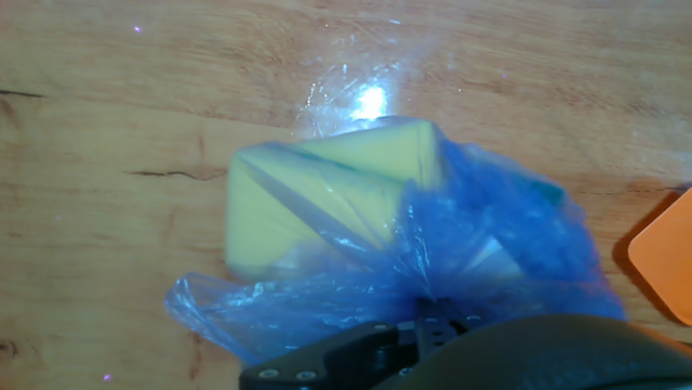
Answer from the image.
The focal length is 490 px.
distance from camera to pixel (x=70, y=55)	0.440 m
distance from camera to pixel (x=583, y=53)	0.415 m
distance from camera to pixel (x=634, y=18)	0.413 m
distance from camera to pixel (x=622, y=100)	0.414 m
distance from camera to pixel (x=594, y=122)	0.415 m
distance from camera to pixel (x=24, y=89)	0.443 m
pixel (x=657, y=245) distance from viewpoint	0.407 m
